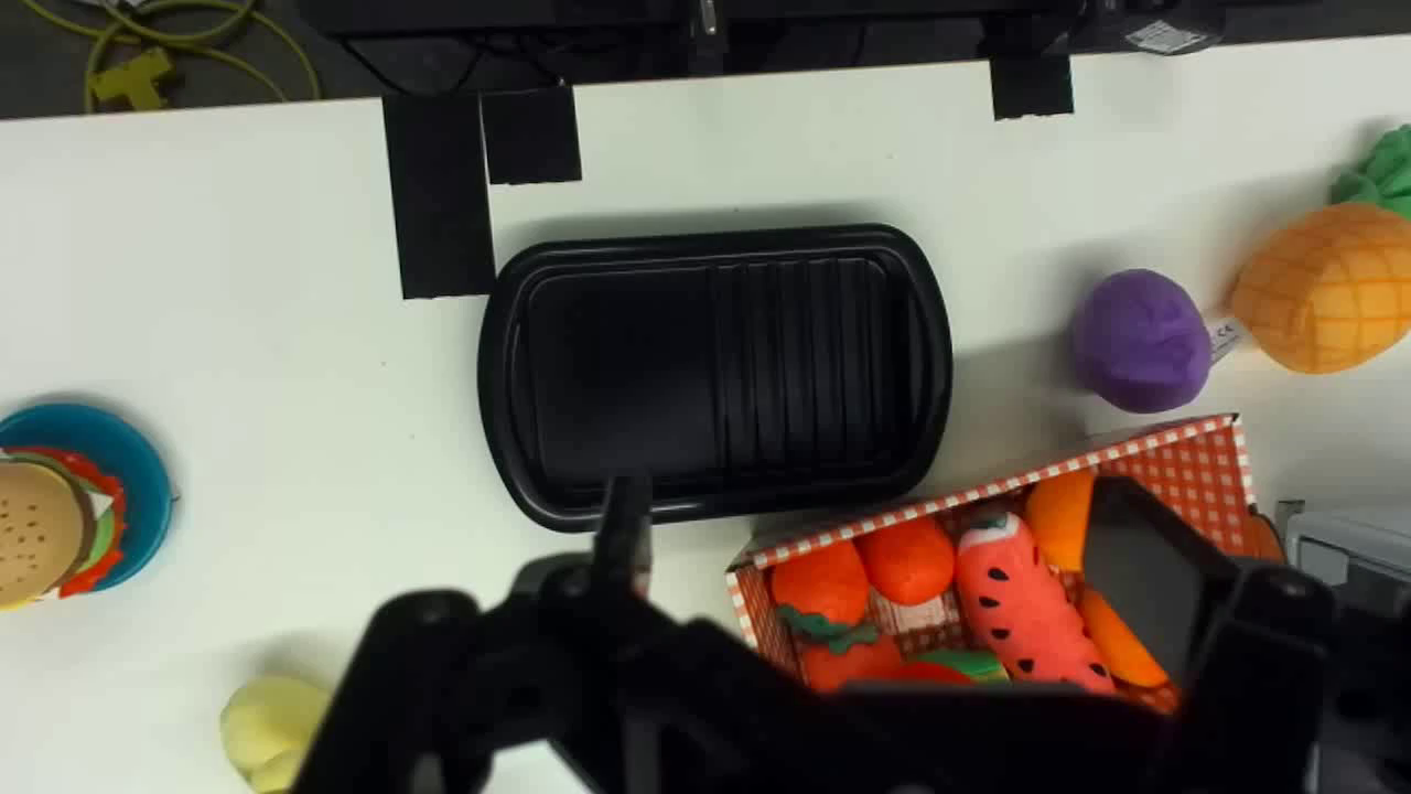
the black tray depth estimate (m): 0.466
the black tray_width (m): 0.158
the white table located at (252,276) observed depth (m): 0.426
